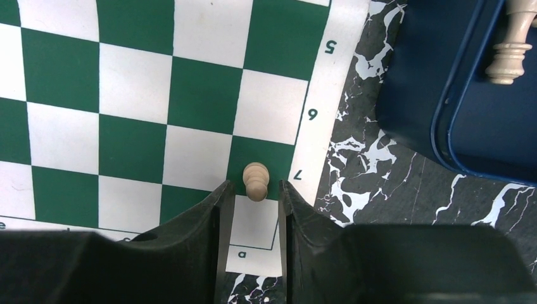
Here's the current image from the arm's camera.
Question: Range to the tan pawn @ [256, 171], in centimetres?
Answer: 15.6

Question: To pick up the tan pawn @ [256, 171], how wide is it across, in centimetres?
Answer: 1.3

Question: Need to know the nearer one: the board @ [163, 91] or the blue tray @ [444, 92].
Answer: blue tray

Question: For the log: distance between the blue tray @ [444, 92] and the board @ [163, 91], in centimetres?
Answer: 13.2

